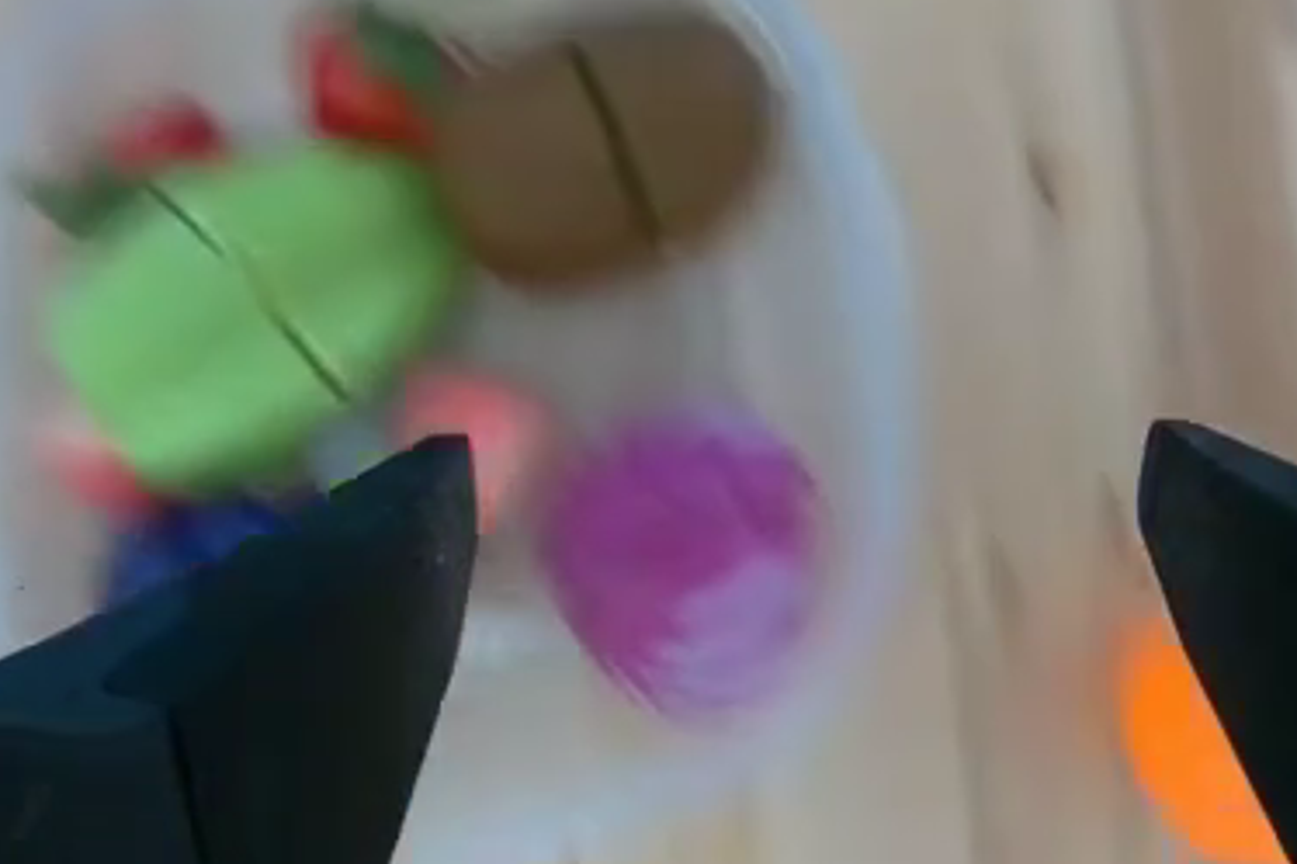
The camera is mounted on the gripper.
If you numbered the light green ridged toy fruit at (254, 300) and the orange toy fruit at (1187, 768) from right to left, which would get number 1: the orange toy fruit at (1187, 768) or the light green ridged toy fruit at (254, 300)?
the orange toy fruit
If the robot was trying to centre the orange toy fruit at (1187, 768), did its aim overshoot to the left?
yes
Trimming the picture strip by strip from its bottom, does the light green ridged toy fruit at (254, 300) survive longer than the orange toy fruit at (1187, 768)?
yes
